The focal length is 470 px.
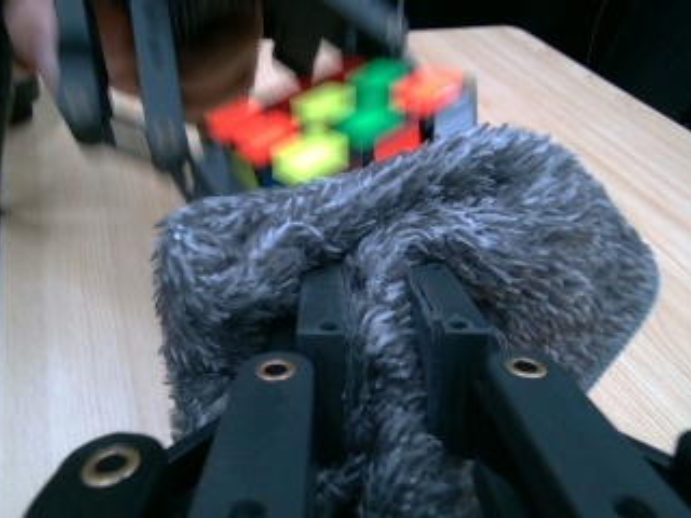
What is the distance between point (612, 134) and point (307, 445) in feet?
1.617

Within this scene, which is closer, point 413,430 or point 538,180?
point 413,430

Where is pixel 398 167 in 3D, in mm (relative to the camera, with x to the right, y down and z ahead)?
(11, -19, 98)

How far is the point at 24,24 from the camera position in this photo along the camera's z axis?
5.16 inches

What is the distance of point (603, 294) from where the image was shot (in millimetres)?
103

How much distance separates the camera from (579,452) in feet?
0.180

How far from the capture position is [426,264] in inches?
3.77

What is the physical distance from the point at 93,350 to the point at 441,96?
198 mm

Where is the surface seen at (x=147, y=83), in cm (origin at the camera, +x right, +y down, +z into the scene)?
(-5.0, -4.5, 11.8)

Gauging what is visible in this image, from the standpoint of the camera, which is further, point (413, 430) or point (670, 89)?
point (670, 89)

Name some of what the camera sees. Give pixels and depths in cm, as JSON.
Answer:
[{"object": "fuzzy grey cloth", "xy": [437, 227], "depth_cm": 9.7}]

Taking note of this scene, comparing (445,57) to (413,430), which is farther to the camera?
(445,57)

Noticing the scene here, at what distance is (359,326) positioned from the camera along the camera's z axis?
89mm

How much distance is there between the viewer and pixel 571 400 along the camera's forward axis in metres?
0.064

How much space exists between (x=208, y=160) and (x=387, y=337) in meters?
0.067

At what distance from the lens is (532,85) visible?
50.7 cm

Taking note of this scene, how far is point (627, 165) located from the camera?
416 mm

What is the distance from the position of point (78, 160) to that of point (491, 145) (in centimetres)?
31.2
